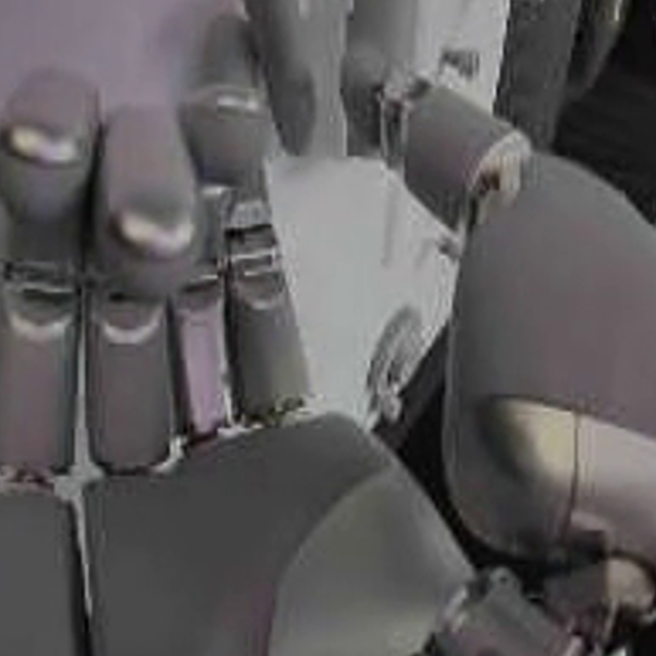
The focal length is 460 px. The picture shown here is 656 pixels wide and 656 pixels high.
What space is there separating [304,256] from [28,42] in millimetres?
141

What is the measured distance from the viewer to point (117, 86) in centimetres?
10.6

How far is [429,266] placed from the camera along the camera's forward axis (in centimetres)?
35.7

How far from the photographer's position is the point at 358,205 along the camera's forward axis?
0.230m

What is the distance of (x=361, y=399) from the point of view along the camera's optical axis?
13.81 inches

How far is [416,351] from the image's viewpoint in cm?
36.8

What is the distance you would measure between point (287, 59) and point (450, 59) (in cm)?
13.7

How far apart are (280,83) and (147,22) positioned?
43mm

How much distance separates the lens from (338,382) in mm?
303

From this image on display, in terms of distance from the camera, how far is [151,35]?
0.106 metres

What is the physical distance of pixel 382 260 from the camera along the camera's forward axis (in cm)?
27.8

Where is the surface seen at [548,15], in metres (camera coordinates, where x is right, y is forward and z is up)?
(0.244, 0.403, 0.253)

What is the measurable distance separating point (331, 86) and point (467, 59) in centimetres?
9.4

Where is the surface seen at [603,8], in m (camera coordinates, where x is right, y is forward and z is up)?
(0.859, 1.083, 0.715)

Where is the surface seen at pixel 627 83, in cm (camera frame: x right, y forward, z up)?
(162.3, 197.2, 93.2)

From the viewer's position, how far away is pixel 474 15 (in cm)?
24.8

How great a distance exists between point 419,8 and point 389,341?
188 millimetres
